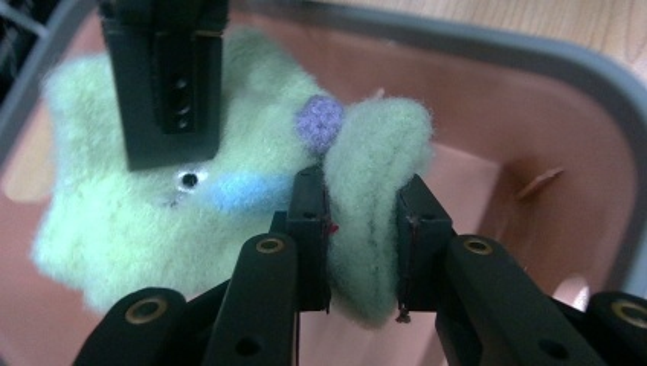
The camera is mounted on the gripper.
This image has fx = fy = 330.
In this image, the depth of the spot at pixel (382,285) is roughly 8.0 centimetres.
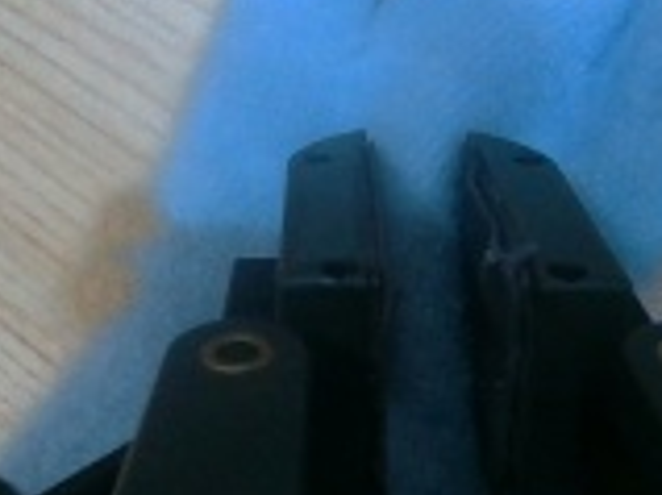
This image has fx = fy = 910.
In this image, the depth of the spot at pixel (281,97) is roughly 10.2 centimetres.
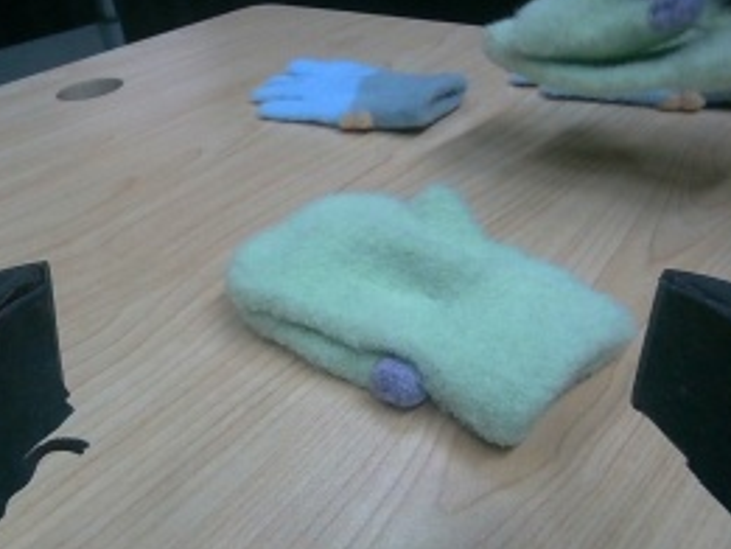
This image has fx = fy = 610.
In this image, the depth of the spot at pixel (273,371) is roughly 18.6 centimetres.
